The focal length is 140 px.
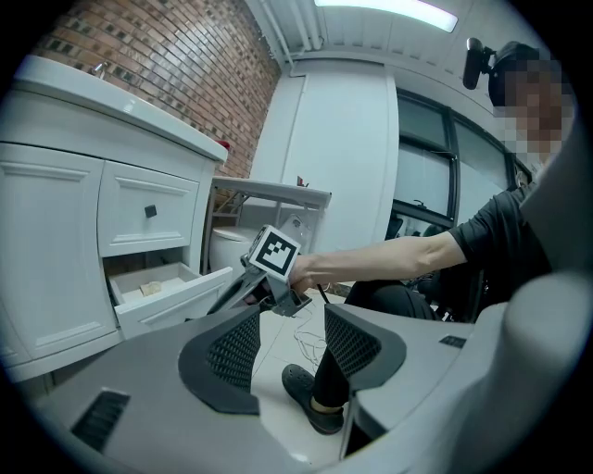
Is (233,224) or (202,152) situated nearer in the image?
(202,152)

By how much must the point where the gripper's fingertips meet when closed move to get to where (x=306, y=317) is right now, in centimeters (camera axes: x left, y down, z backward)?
(-6.1, 45.3, -69.7)

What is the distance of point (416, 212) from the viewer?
123.6 cm

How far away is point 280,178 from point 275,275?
1204mm

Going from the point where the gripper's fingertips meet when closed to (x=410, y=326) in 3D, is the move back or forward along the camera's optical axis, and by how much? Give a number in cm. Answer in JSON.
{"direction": "back", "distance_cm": 5.3}

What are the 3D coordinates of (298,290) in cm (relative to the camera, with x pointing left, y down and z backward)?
(-0.6, 9.9, -24.9)

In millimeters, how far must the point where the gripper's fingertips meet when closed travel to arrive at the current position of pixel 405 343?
78

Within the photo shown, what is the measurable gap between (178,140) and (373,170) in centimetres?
130.0

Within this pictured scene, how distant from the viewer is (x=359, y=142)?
3.474 ft

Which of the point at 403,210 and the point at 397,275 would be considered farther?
the point at 403,210

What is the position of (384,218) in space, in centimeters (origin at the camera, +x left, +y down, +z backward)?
(-74.0, -14.9, -104.8)

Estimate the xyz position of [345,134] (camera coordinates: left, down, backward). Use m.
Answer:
(-0.459, -0.943, -1.082)

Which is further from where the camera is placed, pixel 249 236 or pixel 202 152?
pixel 249 236

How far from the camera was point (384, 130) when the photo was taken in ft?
3.26

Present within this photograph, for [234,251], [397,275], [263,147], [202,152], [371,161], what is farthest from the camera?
[263,147]

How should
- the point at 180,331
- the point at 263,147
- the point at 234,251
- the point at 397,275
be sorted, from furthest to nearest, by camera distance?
the point at 263,147
the point at 234,251
the point at 397,275
the point at 180,331

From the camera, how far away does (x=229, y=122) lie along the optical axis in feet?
2.81

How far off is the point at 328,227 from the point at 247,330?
113.0cm

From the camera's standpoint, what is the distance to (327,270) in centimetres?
25.2

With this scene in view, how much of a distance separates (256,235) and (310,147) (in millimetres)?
967

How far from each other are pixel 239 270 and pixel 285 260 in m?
0.61

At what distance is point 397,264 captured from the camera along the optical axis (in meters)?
0.23

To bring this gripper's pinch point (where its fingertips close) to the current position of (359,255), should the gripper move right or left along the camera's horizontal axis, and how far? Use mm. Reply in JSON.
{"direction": "right", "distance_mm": 115}

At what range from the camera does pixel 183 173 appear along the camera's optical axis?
32.6cm

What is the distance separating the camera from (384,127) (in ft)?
3.25

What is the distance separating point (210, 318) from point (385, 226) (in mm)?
1272

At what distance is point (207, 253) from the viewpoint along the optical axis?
2.726ft
